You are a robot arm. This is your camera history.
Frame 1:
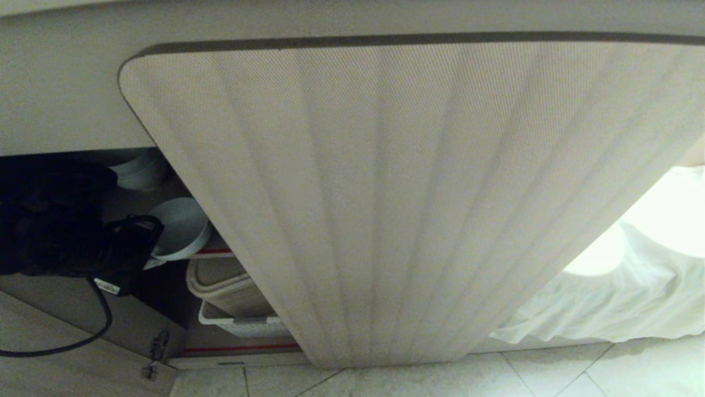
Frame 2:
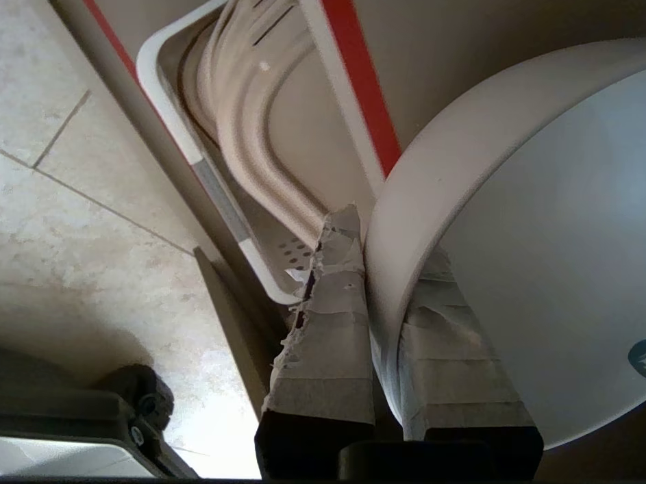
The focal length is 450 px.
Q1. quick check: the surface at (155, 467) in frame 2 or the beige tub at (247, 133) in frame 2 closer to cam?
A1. The beige tub at (247, 133) in frame 2.

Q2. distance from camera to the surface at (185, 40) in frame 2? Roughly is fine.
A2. Approx. 32 centimetres.

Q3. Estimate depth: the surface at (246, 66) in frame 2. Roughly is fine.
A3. Approx. 23 centimetres.

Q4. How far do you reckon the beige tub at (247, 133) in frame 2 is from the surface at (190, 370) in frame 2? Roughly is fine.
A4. Approx. 63 centimetres.

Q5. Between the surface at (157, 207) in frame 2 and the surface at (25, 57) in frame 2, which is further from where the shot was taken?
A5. The surface at (157, 207) in frame 2.

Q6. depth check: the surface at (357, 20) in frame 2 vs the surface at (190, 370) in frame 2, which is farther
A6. The surface at (190, 370) in frame 2.

